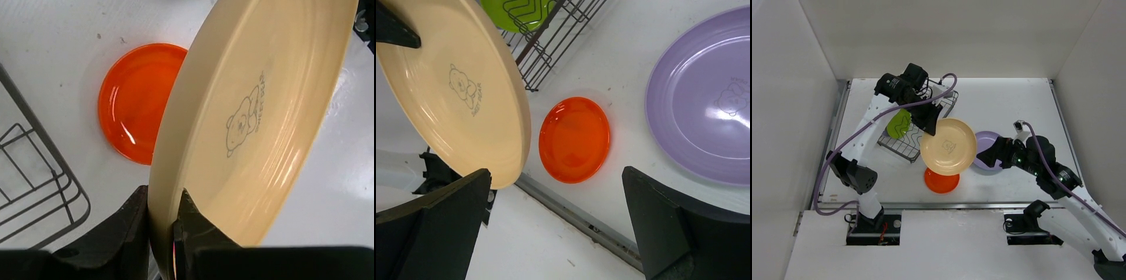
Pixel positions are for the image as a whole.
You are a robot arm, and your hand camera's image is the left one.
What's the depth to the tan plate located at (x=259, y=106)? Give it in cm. It's 19.4 centimeters away.
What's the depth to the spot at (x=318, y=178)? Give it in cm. It's 54.1 centimeters away.
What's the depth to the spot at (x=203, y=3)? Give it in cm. It's 39.1 centimeters away.
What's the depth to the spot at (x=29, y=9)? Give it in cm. It's 32.6 centimeters away.
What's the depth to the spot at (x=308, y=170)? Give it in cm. It's 52.6 centimeters away.
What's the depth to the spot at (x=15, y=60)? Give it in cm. It's 33.4 centimeters away.
